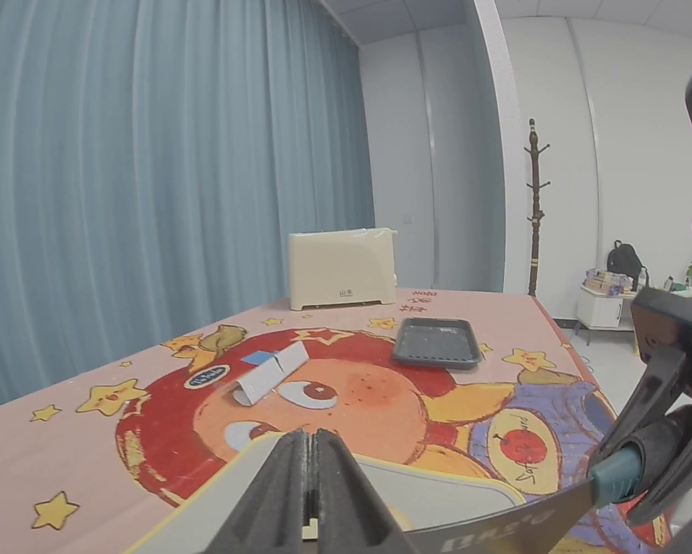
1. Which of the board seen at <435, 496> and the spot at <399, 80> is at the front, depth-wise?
board seen at <435, 496>
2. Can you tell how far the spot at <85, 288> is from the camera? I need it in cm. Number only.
60.5
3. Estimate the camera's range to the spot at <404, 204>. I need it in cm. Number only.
288.0
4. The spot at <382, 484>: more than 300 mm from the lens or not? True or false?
false
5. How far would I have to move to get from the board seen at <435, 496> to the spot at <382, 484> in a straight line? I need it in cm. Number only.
3.4
